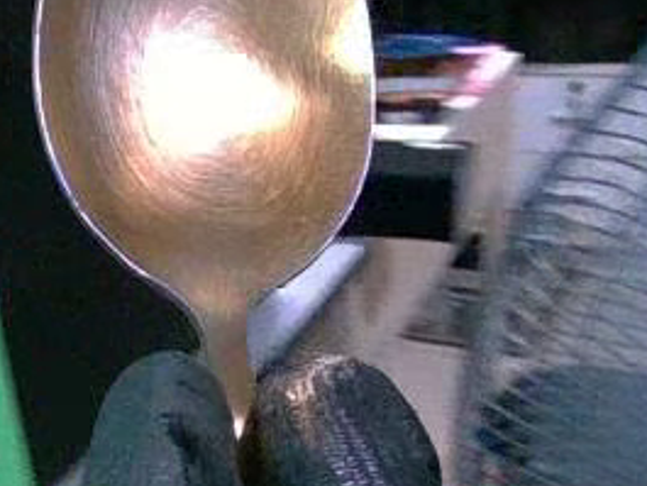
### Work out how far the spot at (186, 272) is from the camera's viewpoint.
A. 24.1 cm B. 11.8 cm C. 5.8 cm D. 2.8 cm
B

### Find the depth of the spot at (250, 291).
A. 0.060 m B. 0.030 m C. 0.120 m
C

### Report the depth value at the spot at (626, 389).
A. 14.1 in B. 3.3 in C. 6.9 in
A

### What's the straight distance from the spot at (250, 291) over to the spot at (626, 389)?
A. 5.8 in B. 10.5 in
B

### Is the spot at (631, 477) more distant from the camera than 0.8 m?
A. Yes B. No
B

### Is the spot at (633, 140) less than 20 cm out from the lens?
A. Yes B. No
B

